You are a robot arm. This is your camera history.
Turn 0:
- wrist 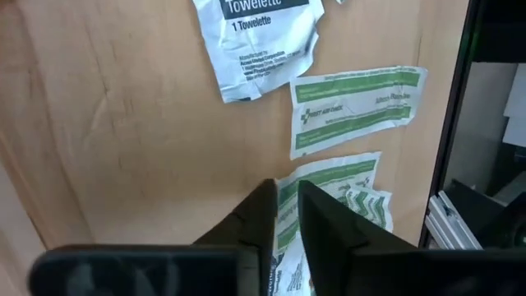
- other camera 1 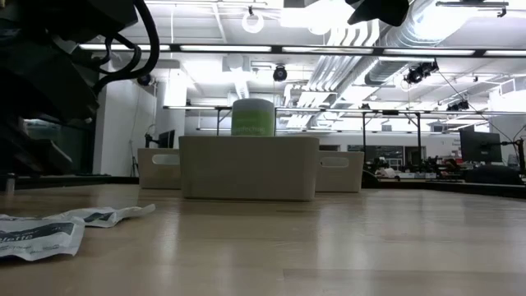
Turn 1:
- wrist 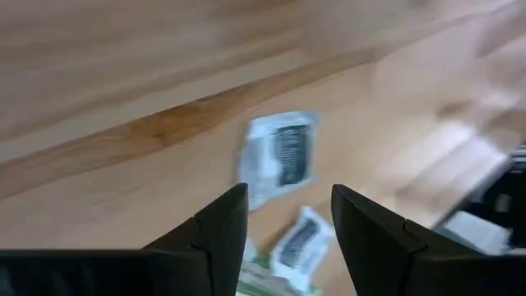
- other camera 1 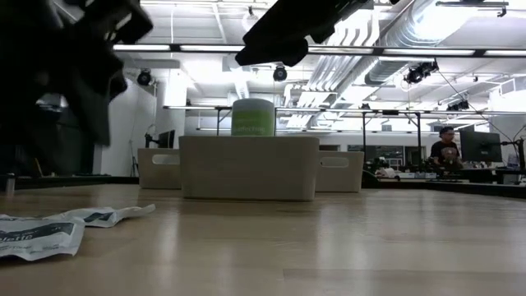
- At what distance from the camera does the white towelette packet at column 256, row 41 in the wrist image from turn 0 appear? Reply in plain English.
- The camera sees the white towelette packet at column 256, row 41 in the wrist image from turn 0 at a depth of 8.9 centimeters.
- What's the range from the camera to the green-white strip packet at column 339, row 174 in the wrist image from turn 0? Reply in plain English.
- The scene depth at the green-white strip packet at column 339, row 174 in the wrist image from turn 0 is 13.8 centimeters.
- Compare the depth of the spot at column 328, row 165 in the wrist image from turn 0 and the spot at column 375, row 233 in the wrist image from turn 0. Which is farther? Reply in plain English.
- As for the spot at column 328, row 165 in the wrist image from turn 0 and the spot at column 375, row 233 in the wrist image from turn 0, the farther away is the spot at column 328, row 165 in the wrist image from turn 0.
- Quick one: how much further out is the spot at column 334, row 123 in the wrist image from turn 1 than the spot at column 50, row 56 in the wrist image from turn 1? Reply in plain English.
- How much farther the spot at column 334, row 123 in the wrist image from turn 1 is than the spot at column 50, row 56 in the wrist image from turn 1 from the camera: 8.5 centimeters.
